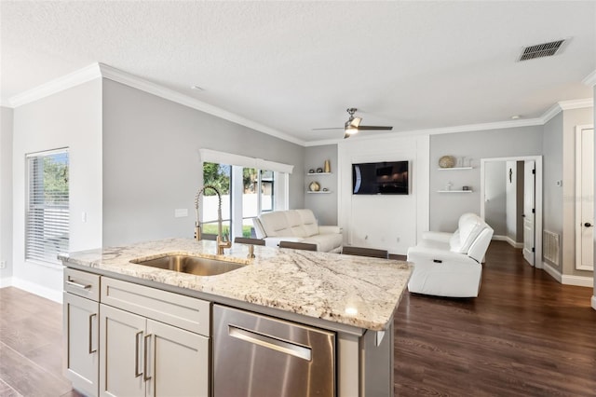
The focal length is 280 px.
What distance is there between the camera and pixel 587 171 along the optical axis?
13.2 feet

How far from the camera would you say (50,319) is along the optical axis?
10.0 ft

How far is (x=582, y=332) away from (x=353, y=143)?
4.93 meters

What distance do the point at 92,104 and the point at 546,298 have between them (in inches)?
232

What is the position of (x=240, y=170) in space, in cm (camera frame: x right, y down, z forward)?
(-106, -53, 525)

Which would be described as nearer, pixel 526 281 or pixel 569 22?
pixel 569 22

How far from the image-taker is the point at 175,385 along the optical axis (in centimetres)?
140

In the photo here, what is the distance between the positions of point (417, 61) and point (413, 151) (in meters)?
3.44

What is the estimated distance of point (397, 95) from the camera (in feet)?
12.7

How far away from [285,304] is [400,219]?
222 inches

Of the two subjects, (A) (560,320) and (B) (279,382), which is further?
(A) (560,320)

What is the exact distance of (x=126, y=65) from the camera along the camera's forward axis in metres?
2.99

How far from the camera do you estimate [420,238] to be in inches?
236

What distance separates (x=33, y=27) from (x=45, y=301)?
10.3 ft

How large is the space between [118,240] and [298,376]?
2.93 metres

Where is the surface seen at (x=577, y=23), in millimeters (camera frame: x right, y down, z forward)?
(2227, -1390, 2250)

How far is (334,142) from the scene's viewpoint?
687 cm

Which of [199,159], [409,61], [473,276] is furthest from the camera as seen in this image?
[199,159]

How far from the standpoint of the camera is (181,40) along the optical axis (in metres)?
2.50

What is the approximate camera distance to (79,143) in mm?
3246

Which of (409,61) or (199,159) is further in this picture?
(199,159)

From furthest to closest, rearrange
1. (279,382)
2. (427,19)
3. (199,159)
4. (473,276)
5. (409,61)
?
(199,159) → (473,276) → (409,61) → (427,19) → (279,382)

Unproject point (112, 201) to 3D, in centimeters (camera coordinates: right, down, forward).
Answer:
(-204, 4, 311)
